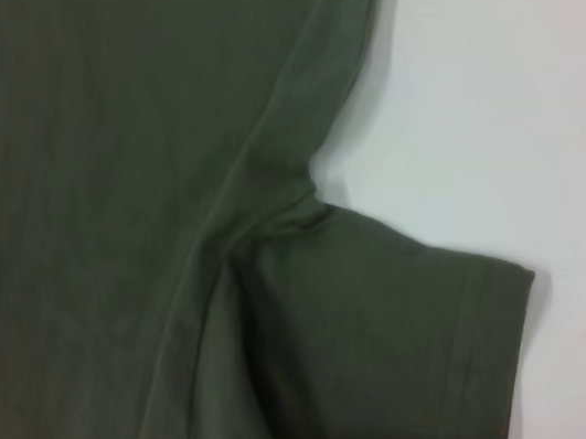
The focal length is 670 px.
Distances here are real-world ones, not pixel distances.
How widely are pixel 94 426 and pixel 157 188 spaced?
0.10m

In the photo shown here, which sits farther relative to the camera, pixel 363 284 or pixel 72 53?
pixel 72 53

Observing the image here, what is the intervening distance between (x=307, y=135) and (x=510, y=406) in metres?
0.12

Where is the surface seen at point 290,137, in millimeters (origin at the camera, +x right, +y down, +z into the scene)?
(-1, -33, 266)

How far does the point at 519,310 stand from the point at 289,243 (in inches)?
3.22

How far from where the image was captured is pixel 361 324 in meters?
0.23

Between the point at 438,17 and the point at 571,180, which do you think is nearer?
the point at 571,180

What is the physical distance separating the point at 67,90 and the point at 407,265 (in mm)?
180

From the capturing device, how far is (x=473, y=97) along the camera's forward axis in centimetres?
25.5

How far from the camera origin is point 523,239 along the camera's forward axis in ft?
0.74

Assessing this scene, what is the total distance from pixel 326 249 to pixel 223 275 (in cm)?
3.8

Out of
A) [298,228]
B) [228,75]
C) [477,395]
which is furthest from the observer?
[228,75]

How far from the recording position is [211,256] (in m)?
0.25

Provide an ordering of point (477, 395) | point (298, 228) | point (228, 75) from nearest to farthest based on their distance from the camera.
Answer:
point (477, 395), point (298, 228), point (228, 75)

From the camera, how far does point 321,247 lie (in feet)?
0.79

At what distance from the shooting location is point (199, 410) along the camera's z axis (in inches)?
8.69

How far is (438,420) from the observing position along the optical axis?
0.685 feet

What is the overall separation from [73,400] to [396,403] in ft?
0.38

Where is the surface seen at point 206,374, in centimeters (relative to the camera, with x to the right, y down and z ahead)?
(-2.9, 5.2, 22.4)

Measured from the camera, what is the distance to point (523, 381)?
209mm

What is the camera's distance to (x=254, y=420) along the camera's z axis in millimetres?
216

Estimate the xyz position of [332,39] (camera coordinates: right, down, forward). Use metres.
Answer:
(0.017, -0.076, 0.283)
